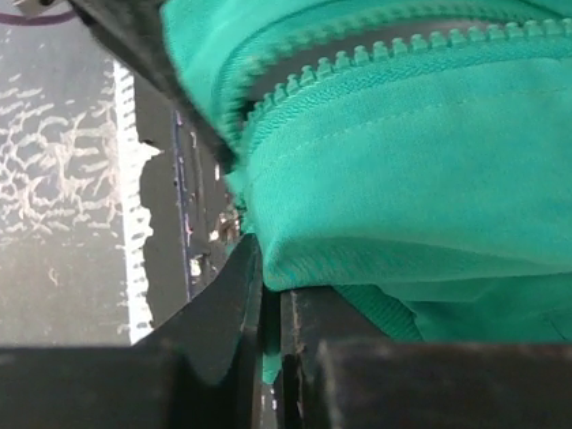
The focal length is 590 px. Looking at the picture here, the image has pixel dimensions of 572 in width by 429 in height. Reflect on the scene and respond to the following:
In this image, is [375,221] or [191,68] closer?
[375,221]

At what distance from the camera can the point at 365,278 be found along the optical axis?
0.354 ft

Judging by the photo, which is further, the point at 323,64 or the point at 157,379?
the point at 323,64

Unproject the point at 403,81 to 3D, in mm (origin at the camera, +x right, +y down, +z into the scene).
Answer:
(21, -24, 103)

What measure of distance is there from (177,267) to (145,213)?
5.5 cm

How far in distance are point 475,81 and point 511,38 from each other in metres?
0.01

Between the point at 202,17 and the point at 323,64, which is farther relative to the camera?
the point at 202,17

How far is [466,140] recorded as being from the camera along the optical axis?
9.9 centimetres

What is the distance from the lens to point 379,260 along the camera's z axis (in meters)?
0.10

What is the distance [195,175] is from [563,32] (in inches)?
13.02

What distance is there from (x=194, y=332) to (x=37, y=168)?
1.647 ft

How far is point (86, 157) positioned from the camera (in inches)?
19.33

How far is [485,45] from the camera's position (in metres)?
0.10

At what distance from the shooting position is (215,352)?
0.258ft

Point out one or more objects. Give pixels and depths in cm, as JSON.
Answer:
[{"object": "zipper", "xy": [421, 48], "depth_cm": 10.5}, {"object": "jacket", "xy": [557, 157], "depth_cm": 9.9}]

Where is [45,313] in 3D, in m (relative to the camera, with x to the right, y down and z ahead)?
(-0.205, 0.084, 0.506)

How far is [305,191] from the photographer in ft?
0.33

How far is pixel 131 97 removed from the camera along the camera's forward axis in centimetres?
46.3
